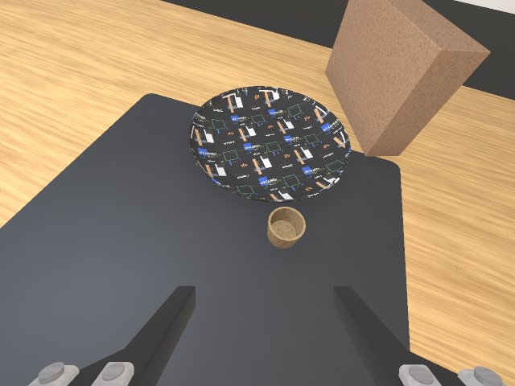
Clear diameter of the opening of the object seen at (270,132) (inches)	9
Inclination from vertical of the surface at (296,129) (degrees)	90
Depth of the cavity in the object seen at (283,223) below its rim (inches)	1
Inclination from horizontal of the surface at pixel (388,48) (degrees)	90
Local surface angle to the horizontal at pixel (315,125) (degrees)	22
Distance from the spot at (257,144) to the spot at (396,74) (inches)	8
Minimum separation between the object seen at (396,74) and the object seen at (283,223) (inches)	7
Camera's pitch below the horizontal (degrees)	56
